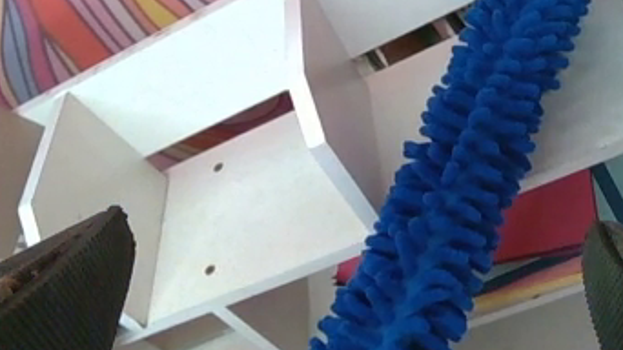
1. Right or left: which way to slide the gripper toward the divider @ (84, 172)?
left
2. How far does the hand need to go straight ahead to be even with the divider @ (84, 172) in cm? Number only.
21.8
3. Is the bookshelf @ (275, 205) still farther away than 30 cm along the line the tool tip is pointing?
no
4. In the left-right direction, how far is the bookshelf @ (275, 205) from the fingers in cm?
left by 6.1
